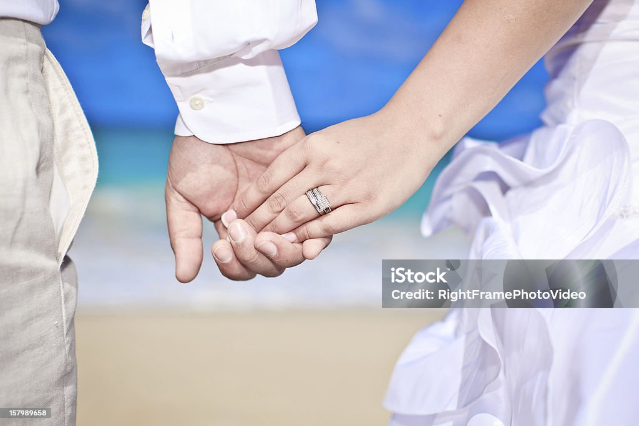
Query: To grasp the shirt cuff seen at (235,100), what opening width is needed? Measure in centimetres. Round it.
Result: 9 centimetres
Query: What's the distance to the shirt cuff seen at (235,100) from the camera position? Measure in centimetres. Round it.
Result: 72 centimetres
